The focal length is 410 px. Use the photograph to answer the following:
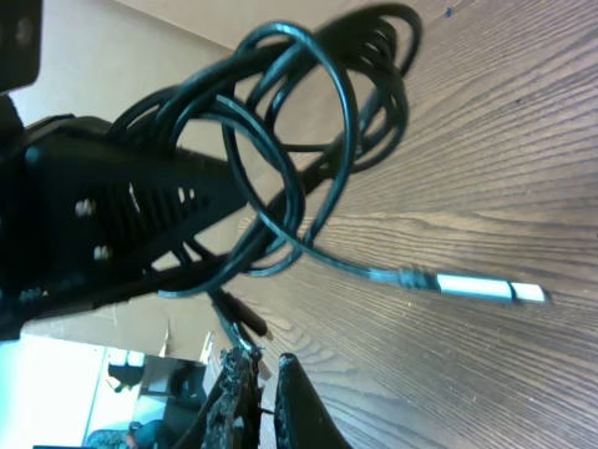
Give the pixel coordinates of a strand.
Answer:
(238, 323)

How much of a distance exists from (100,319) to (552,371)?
0.906 metres

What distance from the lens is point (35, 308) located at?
139 mm

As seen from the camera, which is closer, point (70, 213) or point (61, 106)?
point (70, 213)

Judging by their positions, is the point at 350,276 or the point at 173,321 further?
the point at 173,321

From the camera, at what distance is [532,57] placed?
31.0 centimetres

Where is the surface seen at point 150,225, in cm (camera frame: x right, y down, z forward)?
(-6.2, 0.0, 16.4)

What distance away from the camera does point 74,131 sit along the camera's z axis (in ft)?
0.519

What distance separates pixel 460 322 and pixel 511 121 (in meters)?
0.156

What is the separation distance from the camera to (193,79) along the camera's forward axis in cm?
15.0

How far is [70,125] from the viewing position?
0.528 feet

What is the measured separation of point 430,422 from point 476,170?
20.1cm

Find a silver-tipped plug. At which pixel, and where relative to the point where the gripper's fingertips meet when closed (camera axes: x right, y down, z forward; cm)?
(477, 289), offset (13.4, 1.3, 20.3)

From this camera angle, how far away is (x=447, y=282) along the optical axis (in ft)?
1.081

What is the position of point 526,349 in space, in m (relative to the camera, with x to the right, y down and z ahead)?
(0.142, 0.079, 0.262)

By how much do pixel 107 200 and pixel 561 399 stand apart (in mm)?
262

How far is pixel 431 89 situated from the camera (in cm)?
41.4

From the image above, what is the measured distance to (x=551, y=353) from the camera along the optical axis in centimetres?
24.8

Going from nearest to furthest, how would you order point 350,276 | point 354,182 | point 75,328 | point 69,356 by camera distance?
1. point 350,276
2. point 354,182
3. point 75,328
4. point 69,356
